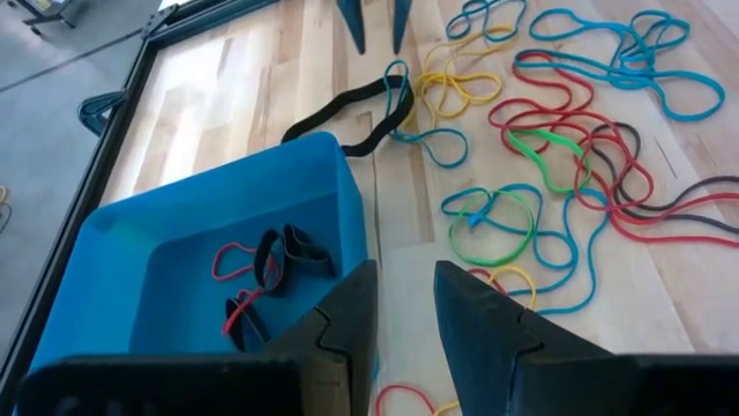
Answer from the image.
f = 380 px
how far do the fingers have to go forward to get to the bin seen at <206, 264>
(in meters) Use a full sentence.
Moving straight along its axis, the tool tip reaches the level of the bin seen at <206, 264> after 0.214 meters.
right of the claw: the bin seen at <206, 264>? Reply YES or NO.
NO.
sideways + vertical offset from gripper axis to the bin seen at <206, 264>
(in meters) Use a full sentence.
To center the bin seen at <206, 264> on the tool axis, the gripper moves 0.167 meters to the left and 0.110 meters down.
